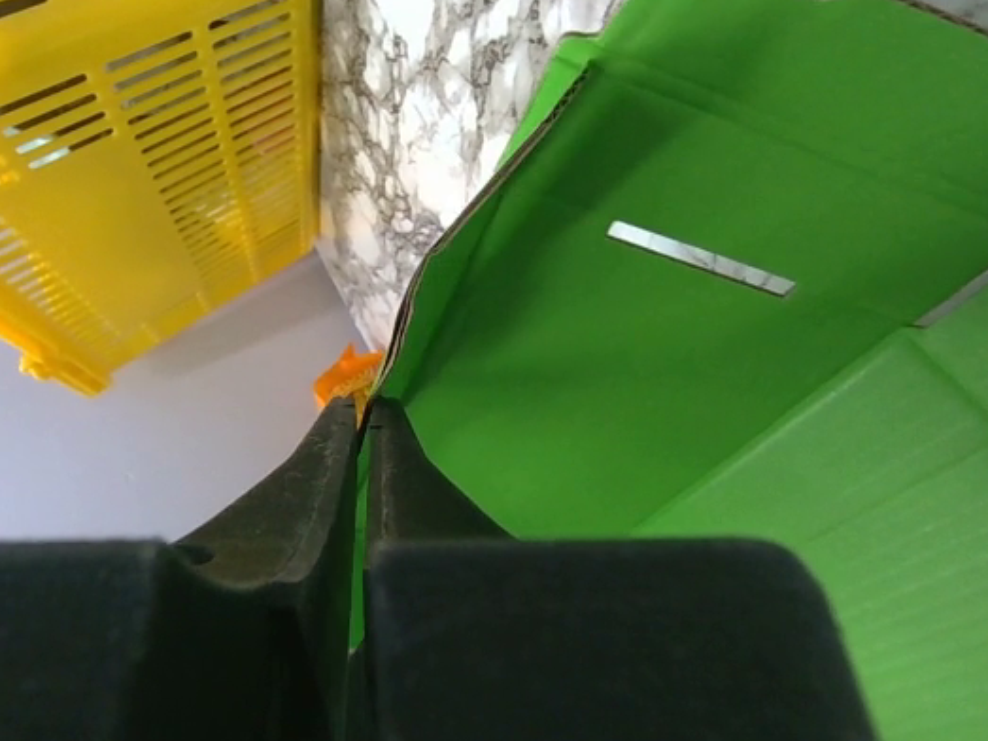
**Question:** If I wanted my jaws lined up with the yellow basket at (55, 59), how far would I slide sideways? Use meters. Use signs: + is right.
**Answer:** -0.129

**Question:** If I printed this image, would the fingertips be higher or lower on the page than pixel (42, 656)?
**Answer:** higher

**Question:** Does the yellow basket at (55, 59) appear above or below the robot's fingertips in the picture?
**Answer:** above

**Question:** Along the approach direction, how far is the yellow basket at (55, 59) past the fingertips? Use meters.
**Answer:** 0.189

